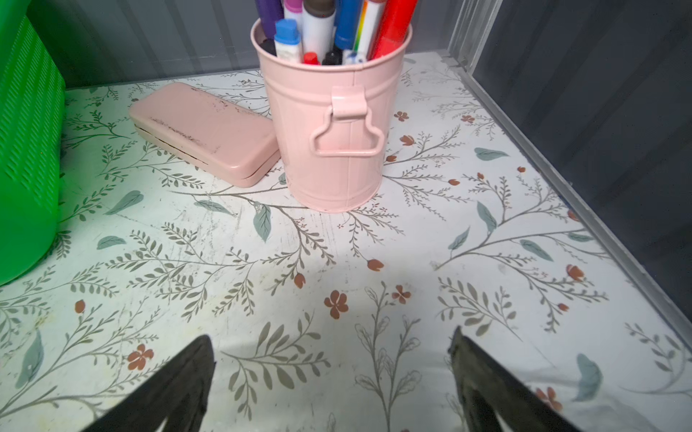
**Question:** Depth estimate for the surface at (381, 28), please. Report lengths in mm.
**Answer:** About 130 millimetres.

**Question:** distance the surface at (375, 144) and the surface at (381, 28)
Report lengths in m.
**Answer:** Straight line: 0.059 metres.

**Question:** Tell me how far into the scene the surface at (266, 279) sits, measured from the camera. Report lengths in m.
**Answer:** The camera is 0.179 metres from the surface at (266, 279).

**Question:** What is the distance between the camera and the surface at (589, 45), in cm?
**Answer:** Around 23.6 centimetres.

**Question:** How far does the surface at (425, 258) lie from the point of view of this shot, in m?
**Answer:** Its depth is about 0.188 metres.

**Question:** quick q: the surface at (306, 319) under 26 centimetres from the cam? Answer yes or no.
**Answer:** Yes.

